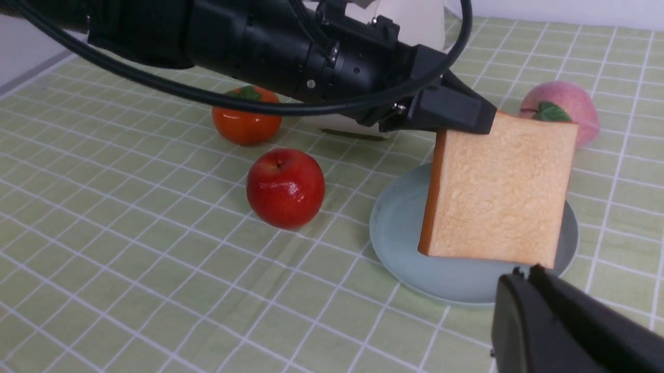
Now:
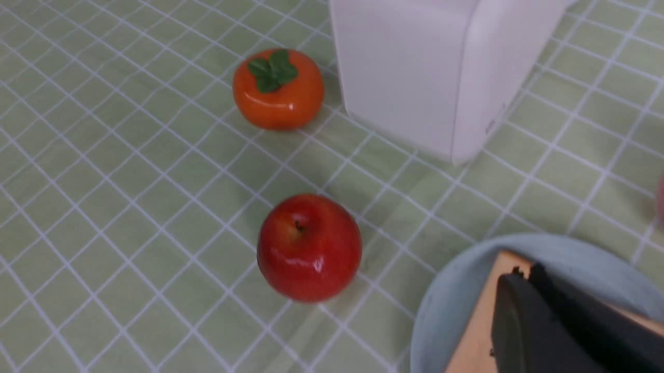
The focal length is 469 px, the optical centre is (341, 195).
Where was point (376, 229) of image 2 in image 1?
[334, 184]
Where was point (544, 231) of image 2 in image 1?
hidden
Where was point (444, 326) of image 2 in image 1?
[393, 225]
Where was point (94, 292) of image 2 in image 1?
[106, 264]
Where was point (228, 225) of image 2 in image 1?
[216, 204]
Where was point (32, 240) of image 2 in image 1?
[44, 244]
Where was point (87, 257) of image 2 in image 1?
[97, 245]
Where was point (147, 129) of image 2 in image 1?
[140, 161]
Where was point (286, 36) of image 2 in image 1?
hidden
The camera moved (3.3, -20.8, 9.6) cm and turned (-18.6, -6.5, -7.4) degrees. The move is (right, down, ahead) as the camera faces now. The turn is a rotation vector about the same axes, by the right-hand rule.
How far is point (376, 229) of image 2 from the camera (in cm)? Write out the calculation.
Match in image 1: (334, 184)
Lens distortion: small
Without the rotation = (334, 184) rotated by (18.6, 6.5, 7.4) degrees = (401, 27)
Shift in y = 27 - 229 = -202 px
Pixels from centre = 27 - 195 = -168 px
Depth = (focal length × move down - pixels from centre × move ahead) / shift = (469 × (-20.8) - (-168) × 9.6) / (-202) = (-9755.2 - (-1612.8)) / (-202) = -8142.4 / (-202) = 40.3 cm
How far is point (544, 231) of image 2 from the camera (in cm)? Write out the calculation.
Match in image 1: hidden, so can't triangulate
Estimated depth ≈ 38.3 cm
